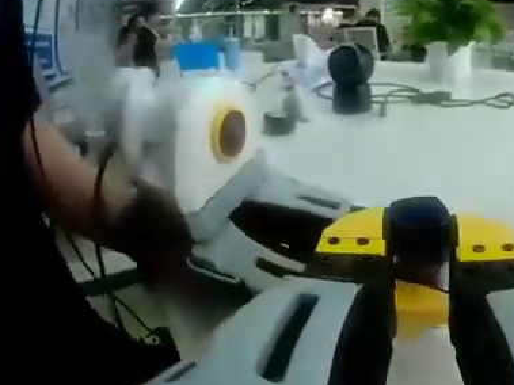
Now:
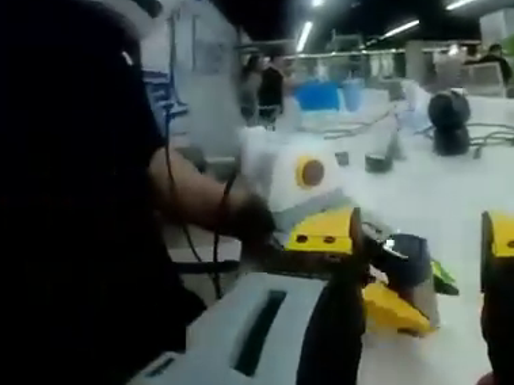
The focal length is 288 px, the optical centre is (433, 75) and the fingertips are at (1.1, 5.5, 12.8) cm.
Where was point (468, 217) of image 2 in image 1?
[387, 175]
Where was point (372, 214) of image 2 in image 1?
[300, 183]
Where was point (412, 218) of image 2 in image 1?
[338, 181]
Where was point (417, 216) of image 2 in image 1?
[338, 177]
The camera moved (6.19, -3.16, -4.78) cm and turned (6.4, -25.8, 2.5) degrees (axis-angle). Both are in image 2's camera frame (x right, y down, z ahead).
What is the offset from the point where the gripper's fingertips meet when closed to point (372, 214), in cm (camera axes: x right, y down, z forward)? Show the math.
Match in image 1: (300, 183)
Lens distortion: too large to triangulate
Depth by eye ≈ 33.8 cm
Right of the camera ≈ -8.0 cm
Down from the camera ≈ 18.2 cm
From the fingertips = (right, down, depth) - fingertips = (-8.0, 18.2, 33.8) - (1.1, 5.5, 12.8) = (-9.1, 12.7, 21.0) cm
Between the fingers? no
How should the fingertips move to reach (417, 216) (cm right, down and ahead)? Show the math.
Match in image 1: (338, 177)
Lens distortion: noticeable, but triangulation still works here
Without the rotation = (338, 177) rotated by (-6.4, 25.8, -2.5) degrees = (475, 212)
Disparity in x = 475 - 417 = 58 px
Pixels from centre = 475 - 433 = 42 px
Depth = (focal length · move right - pixels from centre · move ahead) / disparity = (288 · 6.19 - 42 · (-4.78)) / 58 = (1782.72 - (-200.76)) / 58 = 1983.48 / 58 = 34.2 cm
Right of the camera ≈ -2.2 cm
Down from the camera ≈ 18.3 cm
From the fingertips = (right, down, depth) - fingertips = (-2.2, 18.3, 34.2) - (1.1, 5.5, 12.8) = (-3.3, 12.8, 21.4) cm
Between the fingers? no
